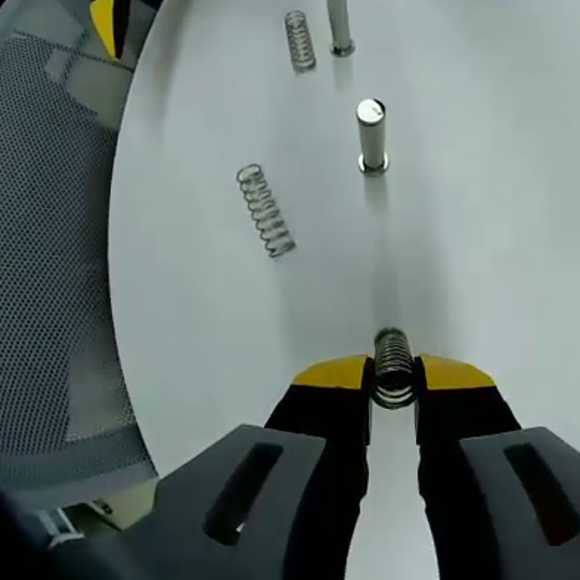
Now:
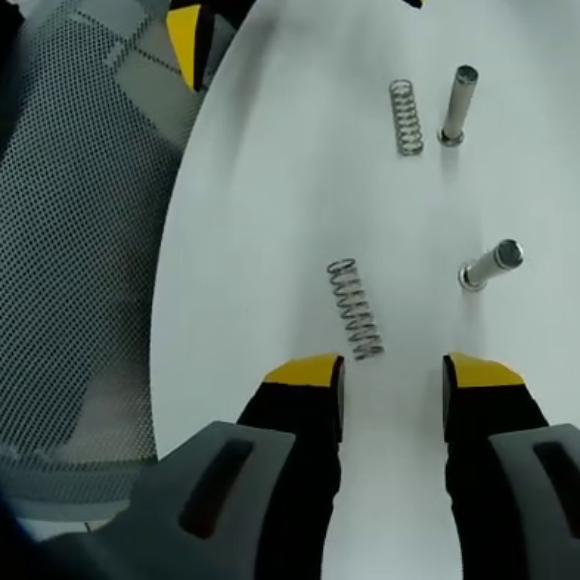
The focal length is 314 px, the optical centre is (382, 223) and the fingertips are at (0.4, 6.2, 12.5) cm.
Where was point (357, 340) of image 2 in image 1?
[270, 239]
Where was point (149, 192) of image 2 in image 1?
[96, 170]
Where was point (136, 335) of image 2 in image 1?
[99, 302]
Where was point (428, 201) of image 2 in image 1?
[324, 106]
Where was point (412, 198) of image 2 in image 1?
[309, 106]
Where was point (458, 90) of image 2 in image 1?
[331, 2]
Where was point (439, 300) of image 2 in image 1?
[343, 192]
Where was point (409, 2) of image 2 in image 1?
out of view
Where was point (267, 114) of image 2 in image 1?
[190, 72]
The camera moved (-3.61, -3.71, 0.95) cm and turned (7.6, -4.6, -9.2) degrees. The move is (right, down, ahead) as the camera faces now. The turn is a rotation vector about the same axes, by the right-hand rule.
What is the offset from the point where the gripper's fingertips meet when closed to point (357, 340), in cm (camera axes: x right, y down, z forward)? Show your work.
Same point in image 1: (270, 239)
Lens distortion: small
Corrected for the turn = (270, 239) rotated by (-7.6, 4.6, 9.2) degrees = (292, 264)
Shift in y = 264 - 340 = -76 px
Pixels from centre = 264 - 223 = 41 px
Depth = (focal length * move down - pixels from centre * move ahead) / shift = (314 * (-3.71) - 41 * 0.95) / (-76) = (-1164.94 - 38.95) / (-76) = -1203.89 / (-76) = 15.8 cm
Right of the camera ~ -1.3 cm
Down from the camera ~ 6.3 cm
Offset = (right, down, depth) - fingertips = (-1.3, 6.3, 15.8) - (0.4, 6.2, 12.5) = (-1.7, 0.1, 3.3) cm
Between the fingers? no
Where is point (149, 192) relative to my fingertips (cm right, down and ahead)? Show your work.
Same point in image 1: (96, 170)
Lens distortion: too large to triangulate
Depth by eye ~ 20.3 cm
Right of the camera ~ -18.9 cm
Down from the camera ~ -2.5 cm
Offset = (right, down, depth) - fingertips = (-18.9, -2.5, 20.3) - (0.4, 6.2, 12.5) = (-19.3, -8.7, 7.8) cm
Between the fingers? no
